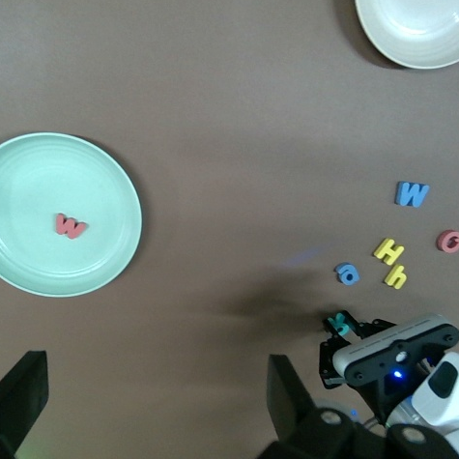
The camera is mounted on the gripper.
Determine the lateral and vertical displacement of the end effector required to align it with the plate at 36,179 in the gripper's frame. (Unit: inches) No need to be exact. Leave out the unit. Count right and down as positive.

-6, -4

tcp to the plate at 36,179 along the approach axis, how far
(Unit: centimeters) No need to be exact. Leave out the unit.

28

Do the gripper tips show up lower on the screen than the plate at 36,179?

yes

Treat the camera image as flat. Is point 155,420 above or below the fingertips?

below

